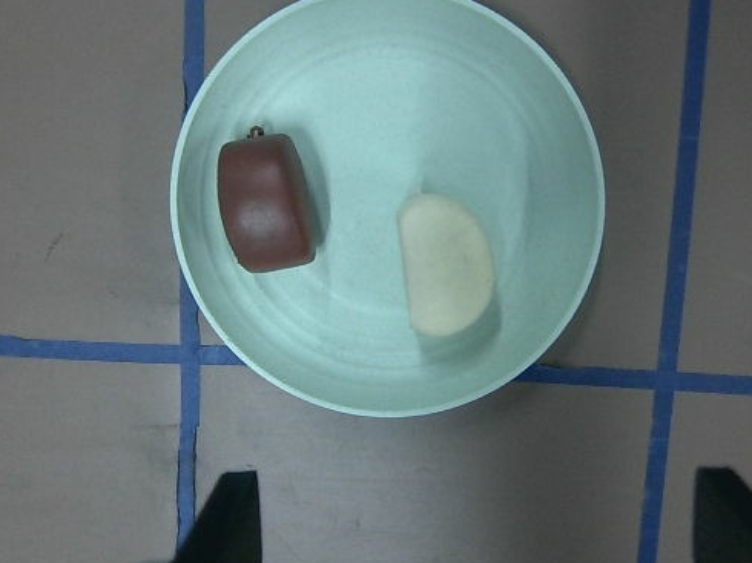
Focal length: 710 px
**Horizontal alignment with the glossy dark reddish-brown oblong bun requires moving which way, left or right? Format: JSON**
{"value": "left"}

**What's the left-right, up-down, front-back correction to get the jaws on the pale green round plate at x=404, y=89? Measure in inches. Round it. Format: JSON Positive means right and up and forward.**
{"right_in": -1, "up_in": 4, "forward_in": 8}

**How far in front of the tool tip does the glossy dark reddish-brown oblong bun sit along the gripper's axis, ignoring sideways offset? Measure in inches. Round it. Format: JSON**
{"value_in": 6}

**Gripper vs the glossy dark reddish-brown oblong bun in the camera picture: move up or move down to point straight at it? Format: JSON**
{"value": "up"}

